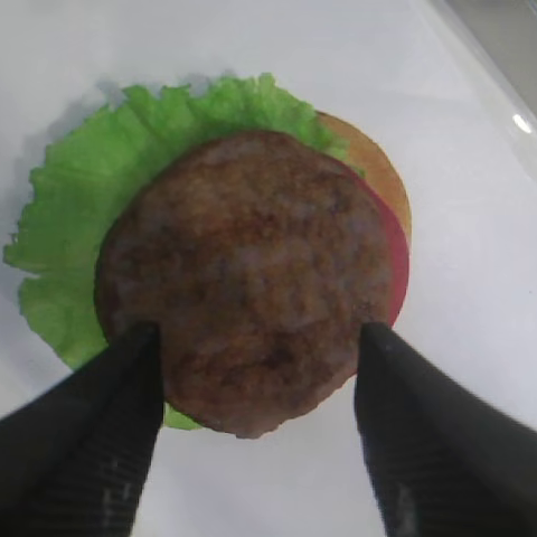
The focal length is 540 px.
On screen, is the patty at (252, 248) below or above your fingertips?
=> Above.
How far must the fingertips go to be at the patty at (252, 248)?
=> 46mm.
